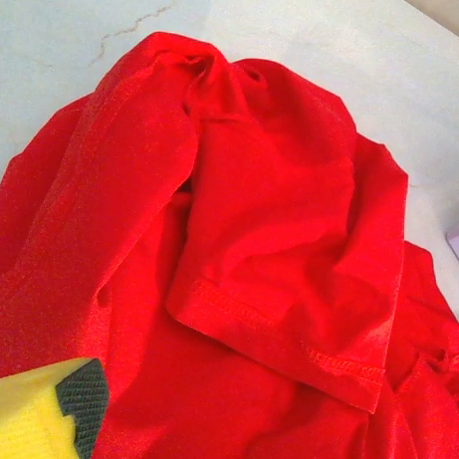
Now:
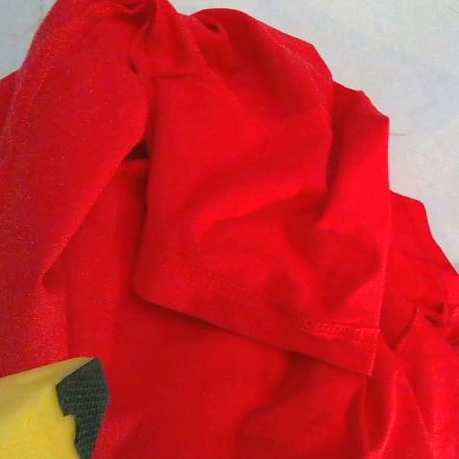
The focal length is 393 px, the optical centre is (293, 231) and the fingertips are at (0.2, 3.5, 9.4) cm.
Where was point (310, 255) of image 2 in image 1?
[327, 294]
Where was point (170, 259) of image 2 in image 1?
[202, 286]
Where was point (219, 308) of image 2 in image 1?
[240, 335]
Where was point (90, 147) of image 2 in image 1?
[146, 180]
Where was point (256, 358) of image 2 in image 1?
[268, 386]
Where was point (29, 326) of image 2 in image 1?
[81, 337]
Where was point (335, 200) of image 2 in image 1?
[353, 245]
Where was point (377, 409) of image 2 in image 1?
[377, 446]
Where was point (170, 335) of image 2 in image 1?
[194, 356]
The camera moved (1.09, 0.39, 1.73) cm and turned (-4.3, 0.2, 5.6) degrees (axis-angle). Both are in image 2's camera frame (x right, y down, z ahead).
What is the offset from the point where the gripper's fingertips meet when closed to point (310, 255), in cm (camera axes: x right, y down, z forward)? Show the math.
Same point in image 1: (327, 294)
Lens distortion: small
Without the rotation = (327, 294) rotated by (4.3, -0.2, -5.6) degrees = (330, 261)
Disparity in x = 330 − 310 = 20 px
Pixels from centre = 330 − 293 = 37 px
Depth = (focal length × move right − pixels from centre × move ahead) ÷ disparity = (393 × 1.09 − 37 × 1.73) ÷ 20 = (428.37 − 64.01) ÷ 20 = 364.36 ÷ 20 = 18.2 cm
Right of the camera = (x − centre x) × depth ÷ focal length = (310 − 293) × 18.2 ÷ 393 = 0.8 cm
Down from the camera = (y − centre y) × depth ÷ focal length = (255 − 231) × 18.2 ÷ 393 = 1.1 cm
From the fingertips = (right, down, depth) − fingertips = (0.8, 1.1, 18.2) − (0.2, 3.5, 9.4) = (0.6, -2.4, 8.8) cm
Between the fingers? no
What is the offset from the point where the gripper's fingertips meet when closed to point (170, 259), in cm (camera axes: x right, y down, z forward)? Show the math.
Same point in image 1: (202, 286)
Lens distortion: small
Without the rotation = (202, 286) rotated by (4.3, -0.2, -5.6) degrees = (206, 265)
Disparity in x = 206 − 170 = 36 px
Pixels from centre = 206 − 293 = -87 px
Depth = (focal length × move right − pixels from centre × move ahead) ÷ disparity = (393 × 1.09 − (-87) × 1.73) ÷ 36 = (428.37 − (-150.51)) ÷ 36 = 578.88 ÷ 36 = 16.1 cm
Right of the camera = (x − centre x) × depth ÷ focal length = (170 − 293) × 16.1 ÷ 393 = -5.0 cm
Down from the camera = (y − centre y) × depth ÷ focal length = (259 − 231) × 16.1 ÷ 393 = 1.1 cm
From the fingertips = (right, down, depth) − fingertips = (-5.0, 1.1, 16.1) − (0.2, 3.5, 9.4) = (-5.2, -2.4, 6.7) cm
Between the fingers? no
